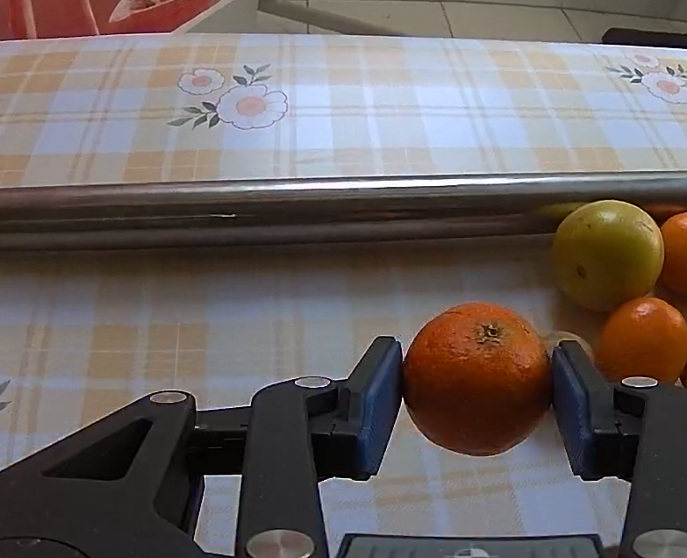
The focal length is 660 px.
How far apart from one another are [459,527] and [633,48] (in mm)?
375

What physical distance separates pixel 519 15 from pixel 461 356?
1.425 m

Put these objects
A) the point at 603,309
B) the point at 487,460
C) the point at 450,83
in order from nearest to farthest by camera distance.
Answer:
the point at 487,460
the point at 603,309
the point at 450,83

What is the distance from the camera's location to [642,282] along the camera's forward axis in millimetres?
244

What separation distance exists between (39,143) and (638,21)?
1504 mm

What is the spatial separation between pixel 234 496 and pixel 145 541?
0.507 feet

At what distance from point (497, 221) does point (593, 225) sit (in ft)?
0.151

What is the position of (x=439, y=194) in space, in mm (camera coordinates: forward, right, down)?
(274, 40, -36)

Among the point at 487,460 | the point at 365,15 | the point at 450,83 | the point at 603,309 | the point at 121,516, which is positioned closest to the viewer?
the point at 121,516

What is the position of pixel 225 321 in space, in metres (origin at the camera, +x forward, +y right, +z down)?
(0.262, -0.048, 0.017)

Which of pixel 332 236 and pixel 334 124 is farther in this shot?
pixel 334 124

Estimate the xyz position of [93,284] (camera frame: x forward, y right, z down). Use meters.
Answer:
(0.268, -0.108, 0.005)

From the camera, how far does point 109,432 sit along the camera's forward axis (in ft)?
0.301

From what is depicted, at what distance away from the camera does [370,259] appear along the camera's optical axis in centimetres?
28.3

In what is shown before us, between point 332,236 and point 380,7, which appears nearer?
point 332,236

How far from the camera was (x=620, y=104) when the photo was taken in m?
0.368

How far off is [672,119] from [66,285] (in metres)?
0.352

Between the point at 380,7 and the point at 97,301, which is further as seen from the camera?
the point at 380,7

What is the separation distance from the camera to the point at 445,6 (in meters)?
1.365

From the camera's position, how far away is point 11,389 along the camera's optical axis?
23.6cm

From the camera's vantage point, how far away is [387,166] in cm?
32.3

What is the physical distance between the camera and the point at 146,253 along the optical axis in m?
0.280

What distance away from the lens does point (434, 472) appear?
225 mm
